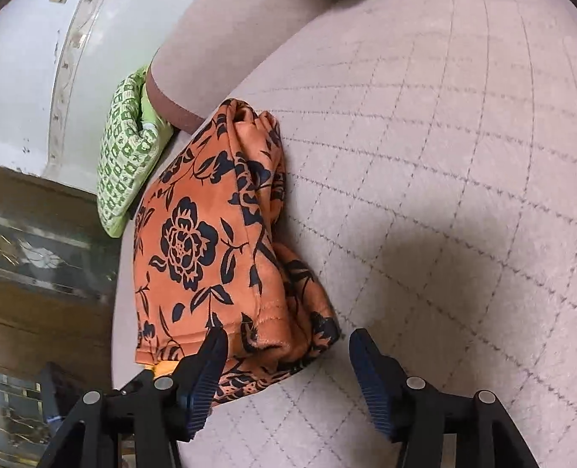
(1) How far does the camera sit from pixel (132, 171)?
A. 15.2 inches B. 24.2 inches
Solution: B. 24.2 inches
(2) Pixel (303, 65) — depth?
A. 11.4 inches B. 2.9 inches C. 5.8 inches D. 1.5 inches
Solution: A. 11.4 inches
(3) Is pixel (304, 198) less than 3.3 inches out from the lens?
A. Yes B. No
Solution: B. No
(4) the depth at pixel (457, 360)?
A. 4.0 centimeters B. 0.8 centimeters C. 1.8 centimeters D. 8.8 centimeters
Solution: D. 8.8 centimeters
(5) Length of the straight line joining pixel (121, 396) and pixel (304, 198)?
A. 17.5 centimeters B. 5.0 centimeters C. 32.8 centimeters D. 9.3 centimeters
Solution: A. 17.5 centimeters
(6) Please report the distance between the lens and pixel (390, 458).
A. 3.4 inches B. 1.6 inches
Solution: A. 3.4 inches
